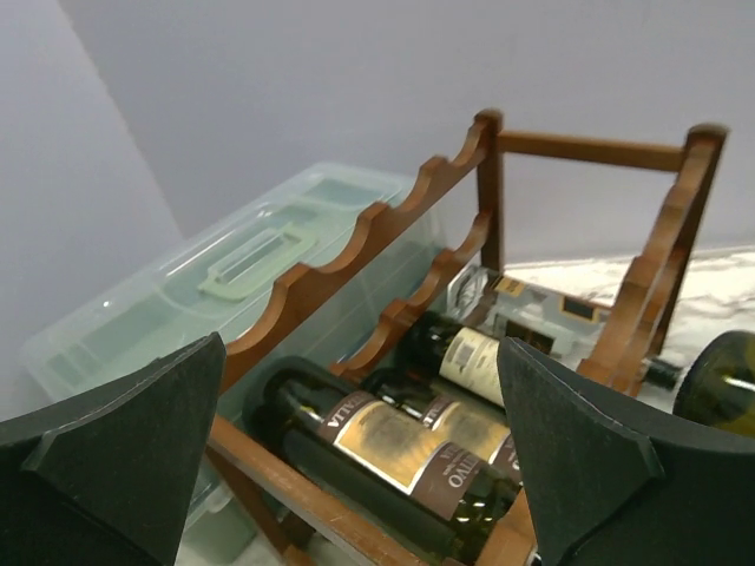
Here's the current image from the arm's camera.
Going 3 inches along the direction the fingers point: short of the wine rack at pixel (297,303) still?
yes
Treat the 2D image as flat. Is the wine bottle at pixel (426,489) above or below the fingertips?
below
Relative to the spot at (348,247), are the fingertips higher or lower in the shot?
lower
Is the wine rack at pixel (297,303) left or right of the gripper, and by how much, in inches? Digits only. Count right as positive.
-2.2
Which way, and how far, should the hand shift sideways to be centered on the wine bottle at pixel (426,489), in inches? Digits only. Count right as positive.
1.3
